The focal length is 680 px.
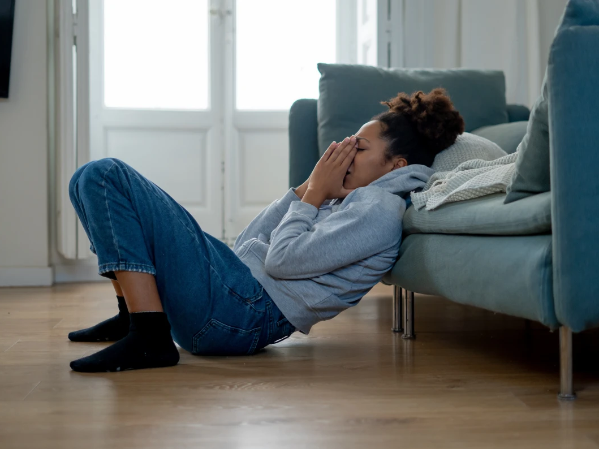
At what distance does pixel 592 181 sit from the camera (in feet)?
3.50

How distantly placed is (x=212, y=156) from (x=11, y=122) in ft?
3.34

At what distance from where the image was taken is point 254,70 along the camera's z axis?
12.5 feet

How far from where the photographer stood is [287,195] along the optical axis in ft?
5.21

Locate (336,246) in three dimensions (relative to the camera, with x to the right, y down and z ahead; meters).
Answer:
(0.07, 0.04, 1.35)

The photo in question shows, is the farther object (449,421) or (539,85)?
(539,85)

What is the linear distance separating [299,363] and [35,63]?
233 centimetres

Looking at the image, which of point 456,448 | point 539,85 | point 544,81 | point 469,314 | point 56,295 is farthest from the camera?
point 539,85

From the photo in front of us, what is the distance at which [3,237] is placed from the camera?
10.4 ft

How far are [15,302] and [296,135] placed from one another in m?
1.22

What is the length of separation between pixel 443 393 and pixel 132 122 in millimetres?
2820

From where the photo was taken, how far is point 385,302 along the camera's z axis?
2592mm

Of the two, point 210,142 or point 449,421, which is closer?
point 449,421

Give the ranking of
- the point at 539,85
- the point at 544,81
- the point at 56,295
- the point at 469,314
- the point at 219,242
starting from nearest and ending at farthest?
the point at 544,81 → the point at 219,242 → the point at 469,314 → the point at 56,295 → the point at 539,85

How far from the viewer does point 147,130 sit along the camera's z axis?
12.0 ft

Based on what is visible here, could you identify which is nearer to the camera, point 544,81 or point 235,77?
point 544,81

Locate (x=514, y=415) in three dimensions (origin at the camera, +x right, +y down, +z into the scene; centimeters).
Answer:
(34, 30, 106)

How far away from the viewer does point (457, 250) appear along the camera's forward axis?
1.37 meters

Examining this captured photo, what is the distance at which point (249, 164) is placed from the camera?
3.77 m

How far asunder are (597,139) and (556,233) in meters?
0.17

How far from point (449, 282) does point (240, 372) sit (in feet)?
1.52

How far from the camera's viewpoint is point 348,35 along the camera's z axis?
396cm

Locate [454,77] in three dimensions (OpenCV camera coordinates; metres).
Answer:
(0.57, -0.54, 2.48)
